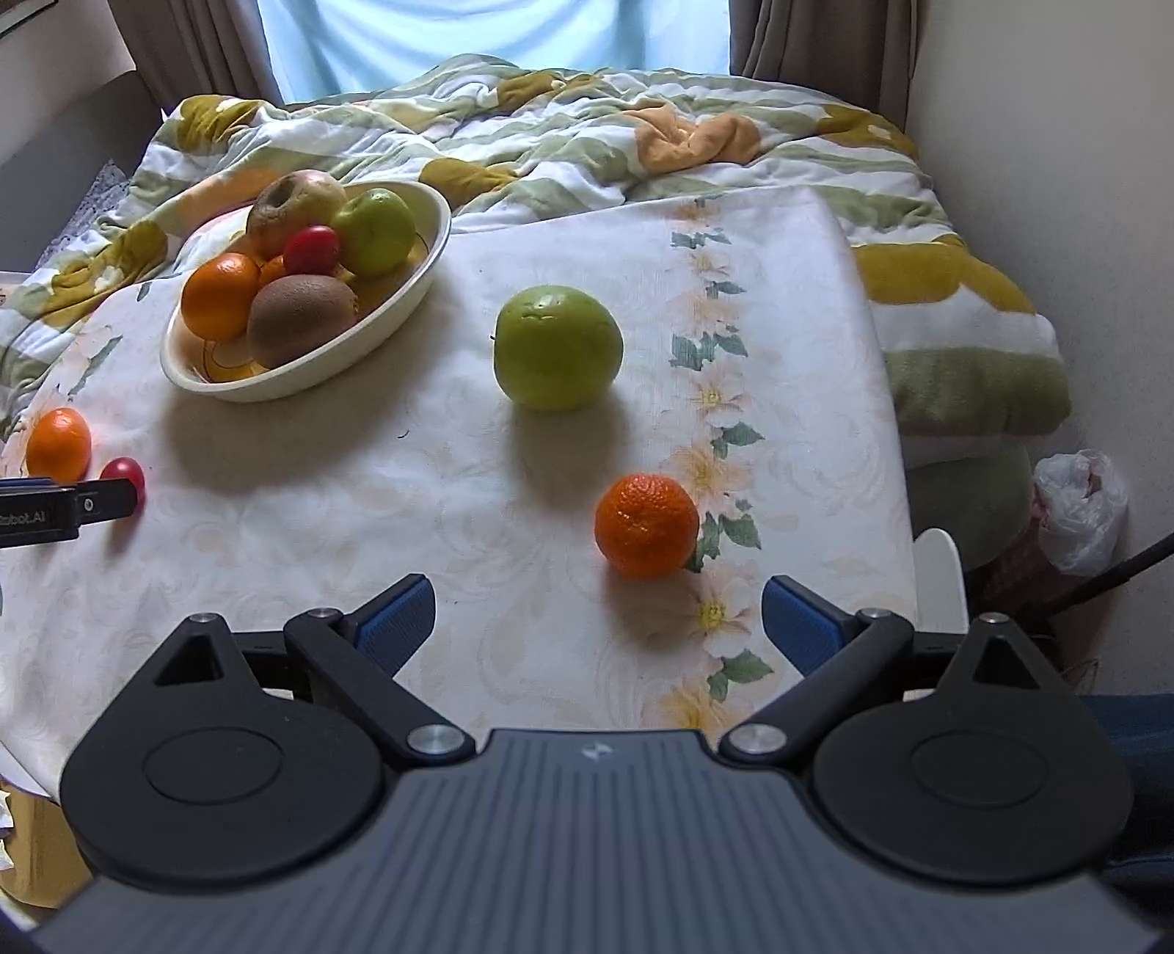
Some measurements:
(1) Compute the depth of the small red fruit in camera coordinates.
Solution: roughly 21.6 centimeters
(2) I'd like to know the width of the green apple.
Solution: roughly 5.3 centimeters
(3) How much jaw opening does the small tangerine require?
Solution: roughly 3.6 centimeters
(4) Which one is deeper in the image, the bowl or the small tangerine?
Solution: the bowl
